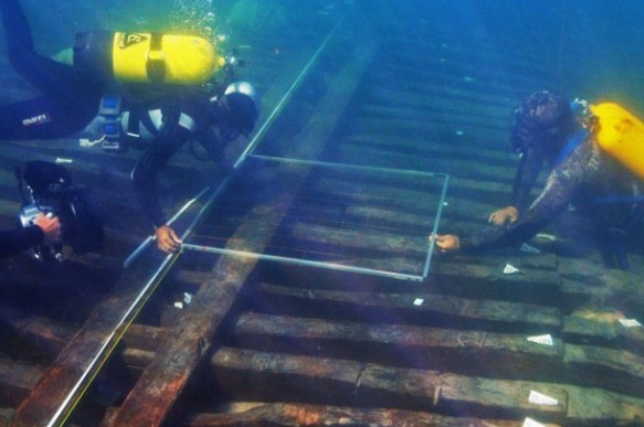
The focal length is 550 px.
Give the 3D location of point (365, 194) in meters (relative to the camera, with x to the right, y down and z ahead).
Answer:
(0.46, -0.22, 6.13)

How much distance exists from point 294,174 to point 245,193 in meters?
0.64

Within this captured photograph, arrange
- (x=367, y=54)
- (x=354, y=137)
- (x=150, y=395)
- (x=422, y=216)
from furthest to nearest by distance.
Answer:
(x=367, y=54), (x=354, y=137), (x=422, y=216), (x=150, y=395)

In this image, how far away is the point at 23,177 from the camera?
4.46 meters

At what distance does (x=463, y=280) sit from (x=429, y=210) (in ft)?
4.38

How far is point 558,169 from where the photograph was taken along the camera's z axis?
199 inches

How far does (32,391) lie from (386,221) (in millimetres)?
3526

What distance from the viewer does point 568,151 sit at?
203 inches

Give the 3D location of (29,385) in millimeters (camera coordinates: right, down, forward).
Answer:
(-1861, 1088, 3385)

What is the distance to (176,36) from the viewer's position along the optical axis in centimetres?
475

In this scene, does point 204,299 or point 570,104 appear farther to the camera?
point 570,104

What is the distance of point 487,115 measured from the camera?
29.2 ft

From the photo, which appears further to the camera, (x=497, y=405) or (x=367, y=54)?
(x=367, y=54)

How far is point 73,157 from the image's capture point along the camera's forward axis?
631cm

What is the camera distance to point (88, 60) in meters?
4.72

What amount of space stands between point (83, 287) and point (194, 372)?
1.48 meters

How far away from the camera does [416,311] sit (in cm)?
433

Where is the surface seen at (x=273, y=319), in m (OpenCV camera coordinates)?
(-0.38, 0.78, 4.12)

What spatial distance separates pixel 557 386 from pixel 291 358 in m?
1.73

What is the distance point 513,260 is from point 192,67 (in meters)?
3.30

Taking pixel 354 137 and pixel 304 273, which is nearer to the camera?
pixel 304 273

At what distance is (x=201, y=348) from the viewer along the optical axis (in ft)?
12.0

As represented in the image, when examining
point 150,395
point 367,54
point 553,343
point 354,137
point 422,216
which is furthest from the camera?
point 367,54
